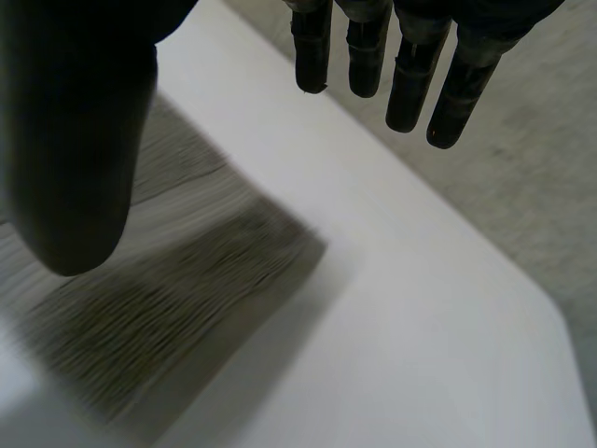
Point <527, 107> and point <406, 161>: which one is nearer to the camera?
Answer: Point <527, 107>.
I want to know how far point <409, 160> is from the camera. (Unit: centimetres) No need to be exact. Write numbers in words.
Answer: Sixty-one centimetres.
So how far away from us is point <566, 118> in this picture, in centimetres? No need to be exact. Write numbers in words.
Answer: Forty-nine centimetres.
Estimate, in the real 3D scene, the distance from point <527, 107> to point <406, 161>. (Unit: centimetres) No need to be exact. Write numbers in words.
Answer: Eighteen centimetres.
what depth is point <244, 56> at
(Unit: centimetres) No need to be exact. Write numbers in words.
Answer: Fifty-four centimetres.
